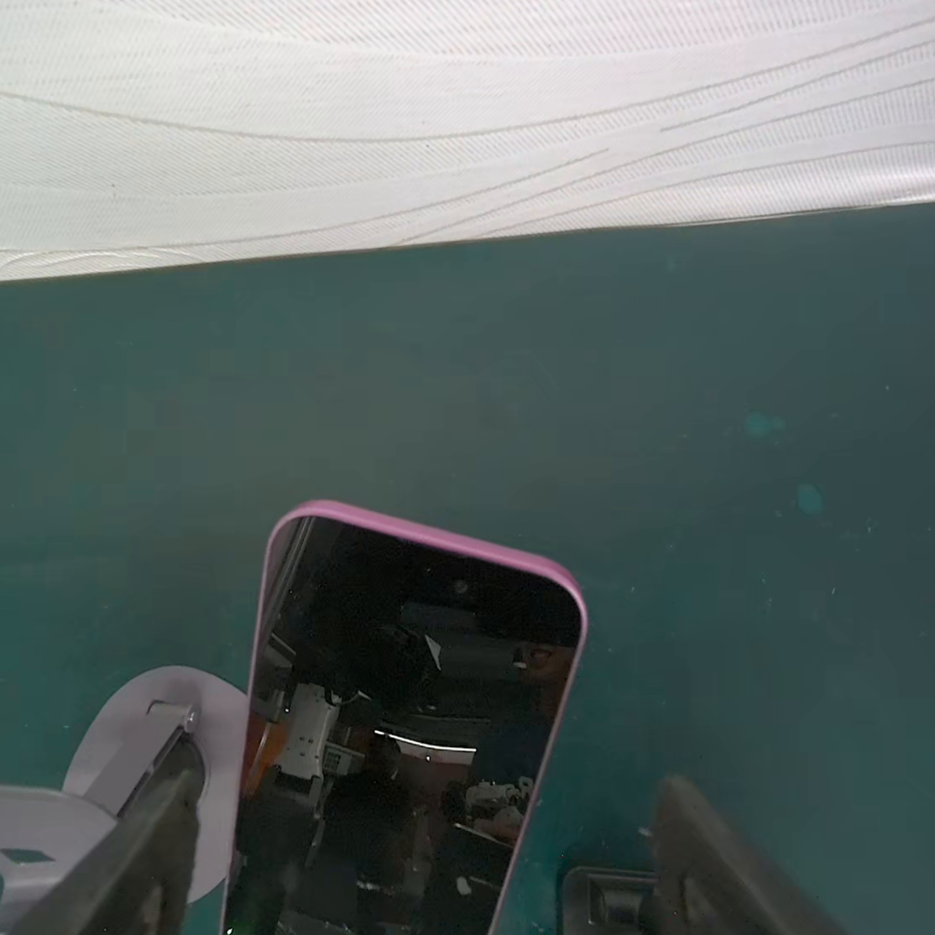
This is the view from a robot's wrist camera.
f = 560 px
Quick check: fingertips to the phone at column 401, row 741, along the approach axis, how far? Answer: I'd say 3.0 centimetres.
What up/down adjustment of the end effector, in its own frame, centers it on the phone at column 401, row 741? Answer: Shift 2.0 centimetres down.
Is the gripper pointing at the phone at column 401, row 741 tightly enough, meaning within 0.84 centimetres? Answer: No.
